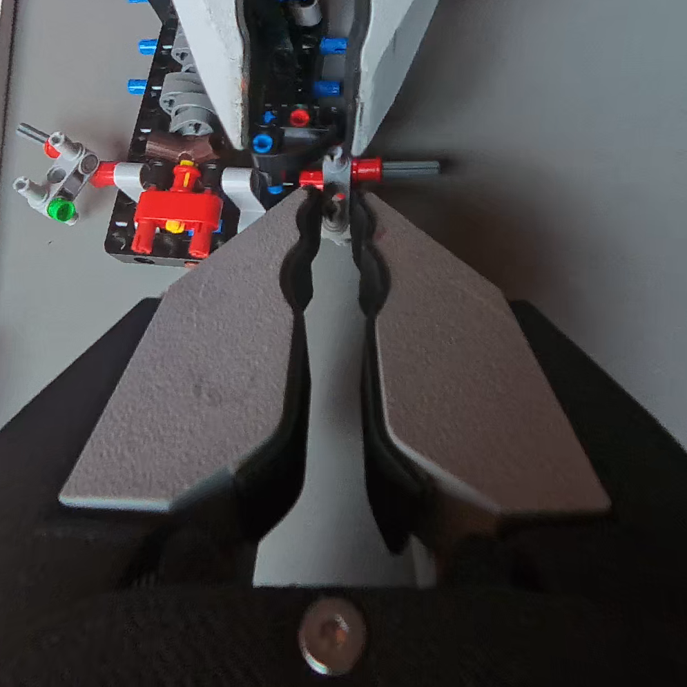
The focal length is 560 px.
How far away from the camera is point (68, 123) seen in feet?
0.600

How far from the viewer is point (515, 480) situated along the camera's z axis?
0.233ft

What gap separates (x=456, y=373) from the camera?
3.29 inches

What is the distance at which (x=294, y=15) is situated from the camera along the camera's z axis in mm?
152

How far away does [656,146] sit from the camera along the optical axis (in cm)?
14.8

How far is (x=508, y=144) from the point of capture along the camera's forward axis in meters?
0.155

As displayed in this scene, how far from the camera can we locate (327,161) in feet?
0.451
